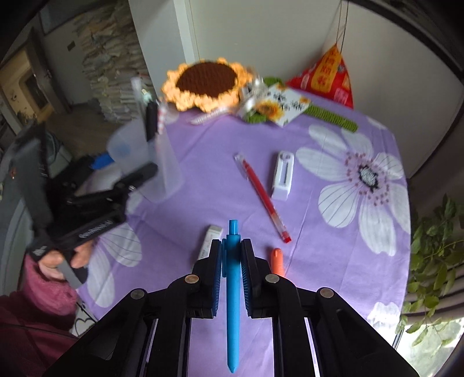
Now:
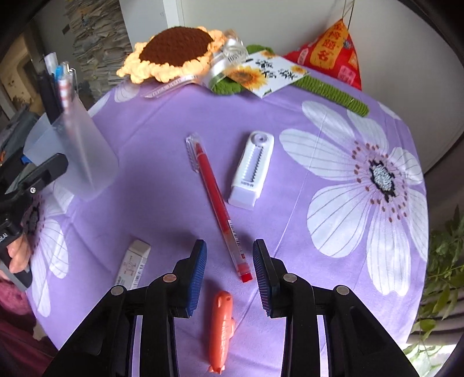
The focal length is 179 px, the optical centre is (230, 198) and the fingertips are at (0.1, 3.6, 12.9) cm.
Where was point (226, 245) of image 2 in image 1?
[273, 222]
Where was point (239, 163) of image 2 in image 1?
[274, 173]
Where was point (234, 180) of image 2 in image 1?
[274, 184]
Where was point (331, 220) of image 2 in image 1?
[333, 205]
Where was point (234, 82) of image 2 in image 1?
[261, 114]
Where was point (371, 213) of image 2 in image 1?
[360, 200]
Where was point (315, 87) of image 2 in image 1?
[317, 113]
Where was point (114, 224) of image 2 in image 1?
[188, 216]
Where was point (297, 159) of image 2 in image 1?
[309, 168]
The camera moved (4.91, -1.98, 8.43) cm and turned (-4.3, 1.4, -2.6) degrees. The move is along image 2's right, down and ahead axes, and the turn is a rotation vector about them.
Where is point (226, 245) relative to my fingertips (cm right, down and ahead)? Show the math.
Same point in image 1: (273, 222)
Lens distortion: small
Corrected for the turn = (273, 222) rotated by (4.3, -1.4, 2.6) degrees = (267, 210)
Disparity in x = 267 - 226 = 41 px
Pixels from centre = 267 - 230 = 37 px
Depth = (focal length × move right - pixels from centre × move ahead) / disparity = (179 × 4.91 - 37 × 8.43) / 41 = (878.89 - 311.91) / 41 = 566.98 / 41 = 13.8 cm
Right of the camera = (x - centre x) × depth / focal length = (226 - 230) × 13.8 / 179 = -0.3 cm
Down from the camera = (y - centre y) × depth / focal length = (245 - 198) × 13.8 / 179 = 3.6 cm
From the fingertips = (right, down, depth) - fingertips = (-0.3, 3.6, 13.8) - (0.1, 3.6, 12.9) = (-0.4, 0.0, 0.9) cm
Between the fingers? maybe
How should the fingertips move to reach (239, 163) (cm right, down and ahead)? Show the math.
Same point in image 1: (274, 173)
Lens distortion: too large to triangulate
Depth ≈ 15.2 cm
Right of the camera = (x - centre x) × depth / focal length = (239 - 230) × 15.2 / 179 = 0.8 cm
Down from the camera = (y - centre y) × depth / focal length = (163 - 198) × 15.2 / 179 = -3.0 cm
From the fingertips = (right, down, depth) - fingertips = (0.8, -3.0, 15.2) - (0.1, 3.6, 12.9) = (0.7, -6.6, 2.3) cm
Between the fingers? no
